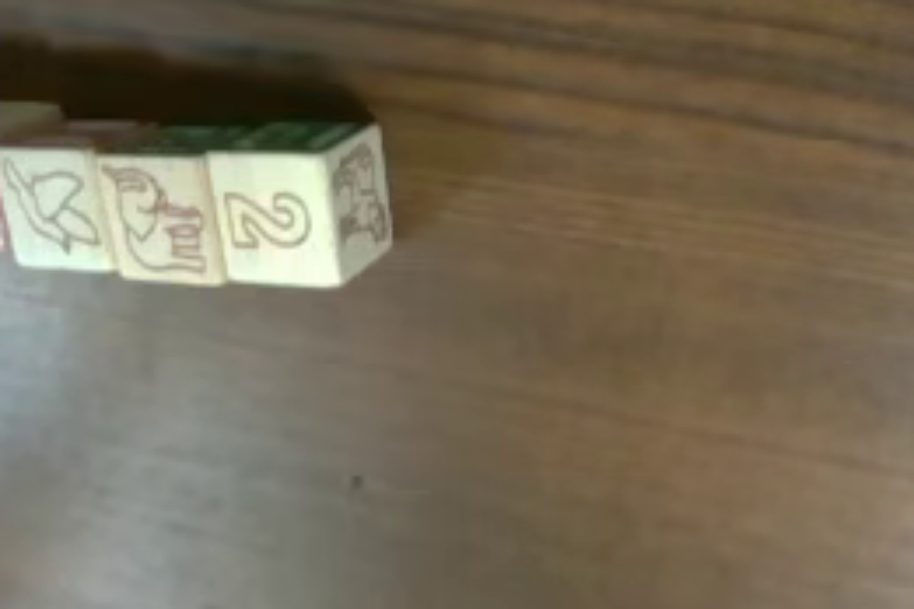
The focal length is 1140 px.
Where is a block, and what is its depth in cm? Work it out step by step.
Pixel: (302, 194)
Edges: (220, 213), (387, 196)
Apparent span = √((387 − 220)² + (213 − 196)²) = 168 px
Physical span ≈ 3.8 cm
Depth = focal length × physical span / apparent span = 1140 × 3.8 / 168 = 25.8 cm
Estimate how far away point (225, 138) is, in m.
0.26
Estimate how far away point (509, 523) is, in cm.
29.7
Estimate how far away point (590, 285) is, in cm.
26.2
